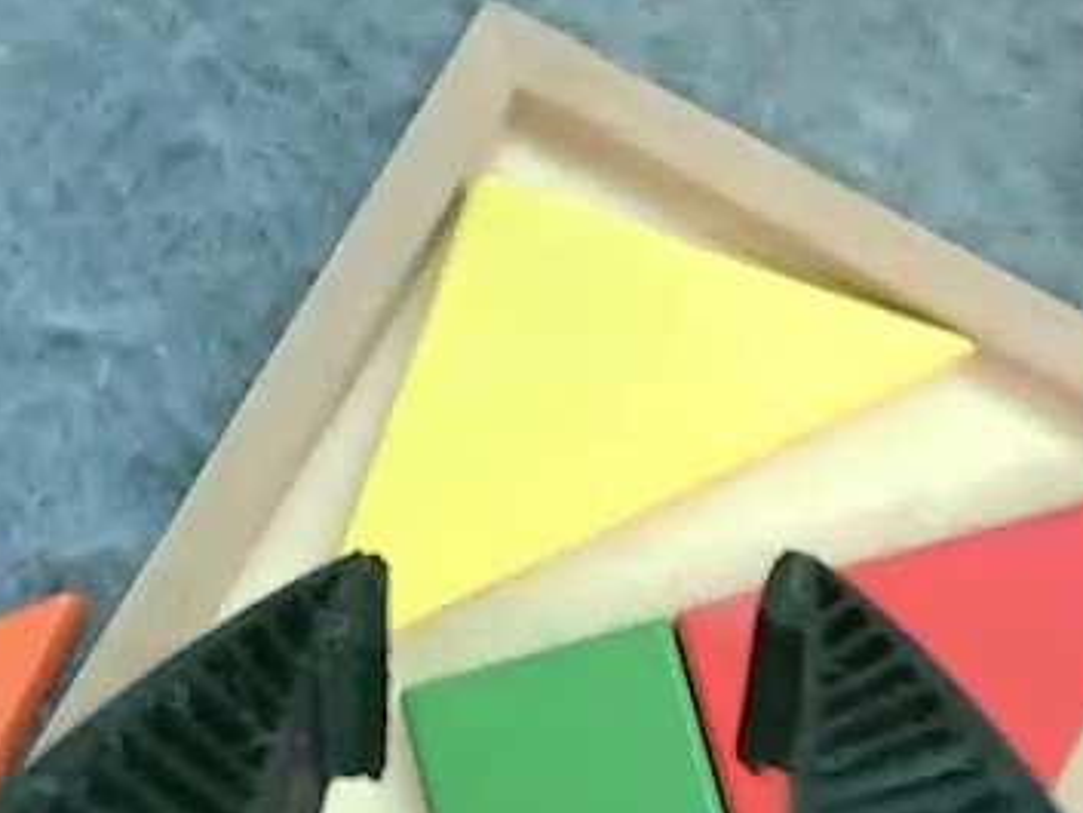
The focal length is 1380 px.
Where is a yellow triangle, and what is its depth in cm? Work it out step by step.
Location: (608, 366)
Edge pixels: (527, 178), (678, 494)
Size in pixels = √((678 - 527)² + (494 - 178)²) = 350 px
Physical size ≈ 4.7 cm
Depth = focal length × physical size / size in pixels = 1380 × 4.7 / 350 = 18.5 cm
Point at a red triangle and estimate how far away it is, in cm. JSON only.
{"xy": [995, 596], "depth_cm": 17.4}
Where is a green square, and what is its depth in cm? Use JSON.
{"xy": [569, 796], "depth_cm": 17.1}
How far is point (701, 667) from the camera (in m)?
0.173
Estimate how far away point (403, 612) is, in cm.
18.0
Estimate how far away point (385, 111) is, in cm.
19.9
